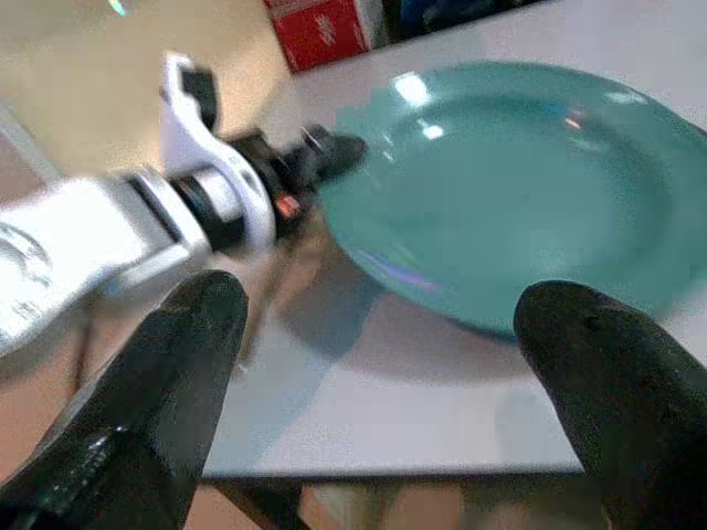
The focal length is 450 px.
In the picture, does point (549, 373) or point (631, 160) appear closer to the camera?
point (549, 373)

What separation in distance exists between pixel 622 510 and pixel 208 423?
0.068 m

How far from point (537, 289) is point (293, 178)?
17.0 cm

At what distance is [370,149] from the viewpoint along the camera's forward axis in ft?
0.957

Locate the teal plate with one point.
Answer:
[520,188]

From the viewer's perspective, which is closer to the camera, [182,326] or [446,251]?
[182,326]

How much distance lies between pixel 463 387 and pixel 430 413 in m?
0.020

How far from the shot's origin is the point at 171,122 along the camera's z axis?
222 mm

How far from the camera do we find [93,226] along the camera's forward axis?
0.546 feet

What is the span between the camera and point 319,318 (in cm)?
27.1

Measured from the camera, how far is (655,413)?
62mm

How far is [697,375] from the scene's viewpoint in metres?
0.063

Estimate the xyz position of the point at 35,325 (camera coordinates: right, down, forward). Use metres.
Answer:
(-0.104, 0.021, 0.145)

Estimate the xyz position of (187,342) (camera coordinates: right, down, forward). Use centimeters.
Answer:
(-2.6, 1.3, 7.0)

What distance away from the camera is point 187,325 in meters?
0.073

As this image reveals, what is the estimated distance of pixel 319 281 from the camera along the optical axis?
295 millimetres

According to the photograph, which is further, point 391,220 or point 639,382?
point 391,220

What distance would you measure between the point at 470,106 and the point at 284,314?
18.8 centimetres
